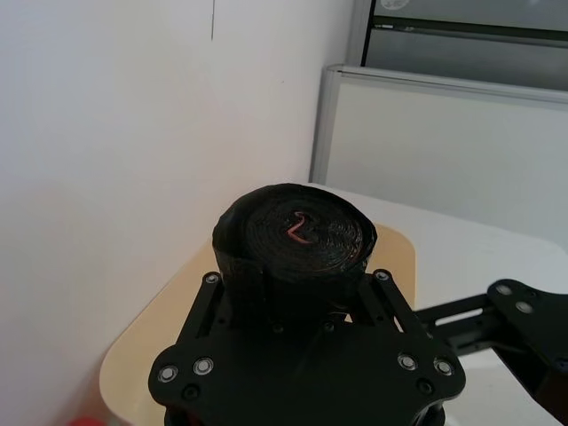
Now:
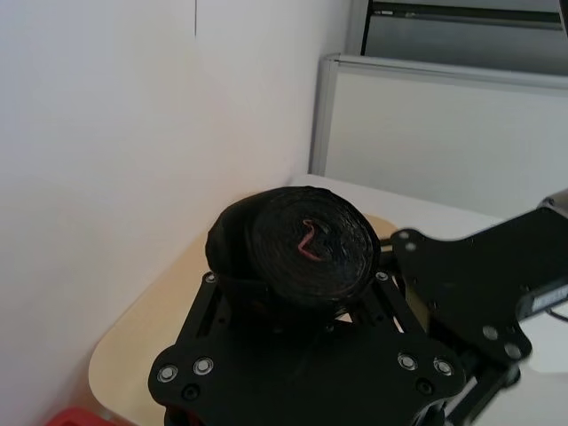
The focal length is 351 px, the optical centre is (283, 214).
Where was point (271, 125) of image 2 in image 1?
[276, 133]
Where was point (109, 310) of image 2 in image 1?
[120, 316]
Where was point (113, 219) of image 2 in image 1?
[127, 223]
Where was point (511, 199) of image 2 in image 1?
[510, 209]
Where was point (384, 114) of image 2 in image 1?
[385, 125]
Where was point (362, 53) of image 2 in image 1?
[362, 65]
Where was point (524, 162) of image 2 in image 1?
[522, 173]
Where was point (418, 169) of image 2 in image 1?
[418, 179]
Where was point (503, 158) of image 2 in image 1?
[502, 169]
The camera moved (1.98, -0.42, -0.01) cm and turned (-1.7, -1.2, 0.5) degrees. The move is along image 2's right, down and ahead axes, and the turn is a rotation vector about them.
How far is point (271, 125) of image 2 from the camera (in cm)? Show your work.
Same point in image 1: (276, 133)
Lens distortion: small
Without the rotation = (276, 133) rotated by (1.7, 1.2, -0.5) degrees = (283, 122)
Parallax in x = 283 - 271 = 12 px
Pixels from centre = 283 - 283 = 0 px
Depth = (focal length × move right - pixels from centre × move ahead) / parallax = (351 × 1.98 - 0 × (-0.01)) / 12 = (694.98 - 0) / 12 = 694.98 / 12 = 57.9 cm
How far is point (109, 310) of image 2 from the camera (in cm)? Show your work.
Same point in image 1: (120, 316)
Lens distortion: small
Without the rotation = (120, 316) rotated by (1.7, 1.2, -0.5) degrees = (131, 305)
Parallax in x = 131 - 109 = 22 px
Pixels from centre = 131 - 283 = -152 px
Depth = (focal length × move right - pixels from centre × move ahead) / parallax = (351 × 1.98 - (-152) × (-0.01)) / 22 = (694.98 - 1.52) / 22 = 693.46 / 22 = 31.5 cm
